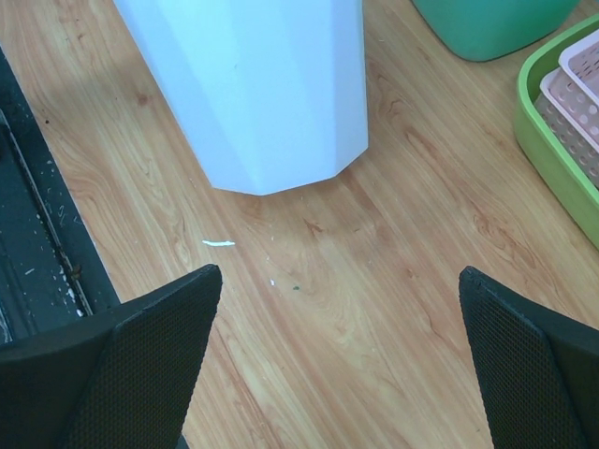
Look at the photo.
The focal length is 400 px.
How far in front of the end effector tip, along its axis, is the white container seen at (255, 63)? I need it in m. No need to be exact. The axial distance from the jaws to the white container seen at (255, 63) is 0.18 meters.
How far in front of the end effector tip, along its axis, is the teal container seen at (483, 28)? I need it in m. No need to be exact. The axial distance from the jaws to the teal container seen at (483, 28) is 0.38 meters.
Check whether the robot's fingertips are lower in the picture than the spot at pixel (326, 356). No.
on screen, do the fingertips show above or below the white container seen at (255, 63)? In the picture, the fingertips are below the white container seen at (255, 63).
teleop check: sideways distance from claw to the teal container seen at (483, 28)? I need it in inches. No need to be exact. The left/right displacement of the teal container seen at (483, 28) relative to the tool tip is 6 inches to the right.
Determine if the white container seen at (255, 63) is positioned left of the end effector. yes
